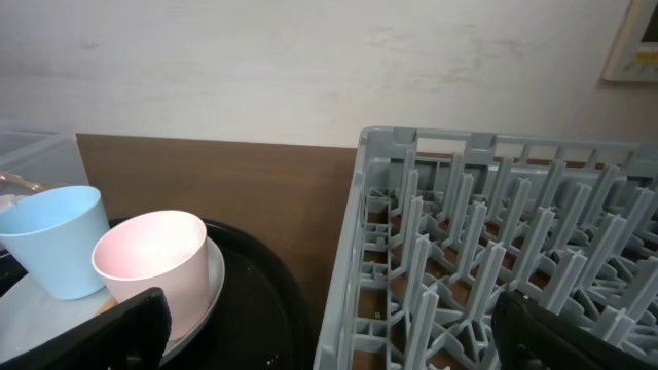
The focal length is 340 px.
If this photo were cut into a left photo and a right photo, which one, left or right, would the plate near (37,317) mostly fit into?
left
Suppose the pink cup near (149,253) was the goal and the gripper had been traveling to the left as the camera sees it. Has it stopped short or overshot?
stopped short
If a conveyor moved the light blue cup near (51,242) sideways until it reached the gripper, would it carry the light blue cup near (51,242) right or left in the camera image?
right
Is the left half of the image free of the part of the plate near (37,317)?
no
